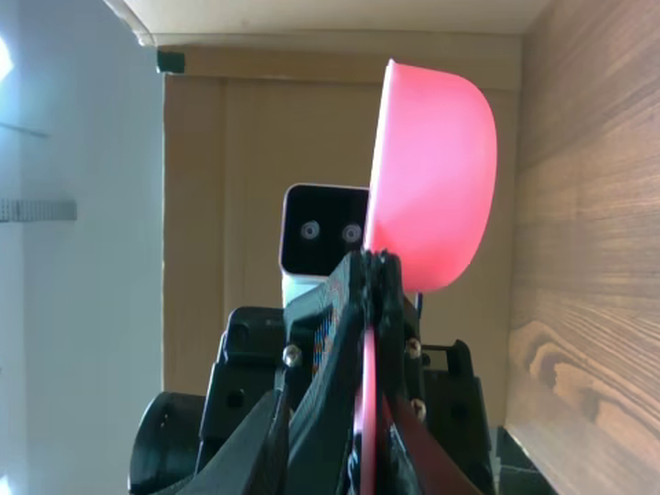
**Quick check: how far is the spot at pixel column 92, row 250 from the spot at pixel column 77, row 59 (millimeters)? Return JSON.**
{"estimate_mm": 892}

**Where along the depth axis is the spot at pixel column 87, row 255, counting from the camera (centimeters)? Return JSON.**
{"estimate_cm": 215.1}

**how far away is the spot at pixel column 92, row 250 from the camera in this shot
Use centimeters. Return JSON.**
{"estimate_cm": 214.8}

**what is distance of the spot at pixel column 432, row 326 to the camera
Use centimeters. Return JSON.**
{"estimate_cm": 91.5}

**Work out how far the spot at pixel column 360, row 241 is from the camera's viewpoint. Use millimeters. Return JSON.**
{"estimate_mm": 195}

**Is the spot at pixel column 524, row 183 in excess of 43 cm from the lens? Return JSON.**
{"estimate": true}

